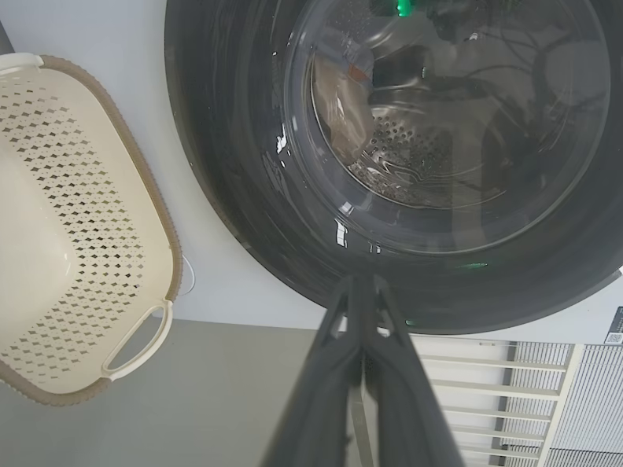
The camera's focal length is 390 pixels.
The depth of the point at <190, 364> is 74.2 cm.
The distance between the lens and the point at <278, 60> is 34.4 cm.
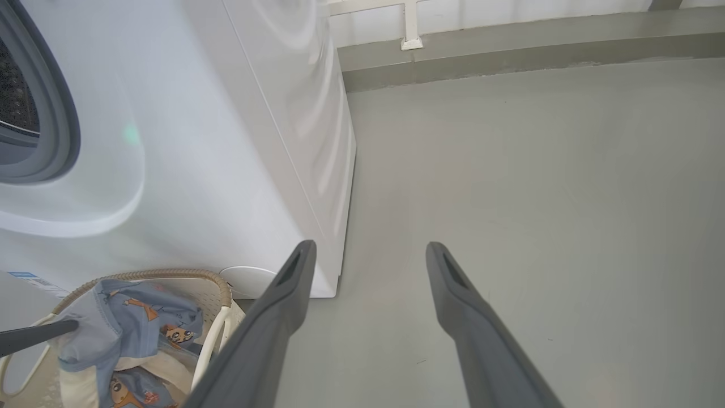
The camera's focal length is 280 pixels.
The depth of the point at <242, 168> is 23.9 cm.
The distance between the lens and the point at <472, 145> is 62.0 cm.
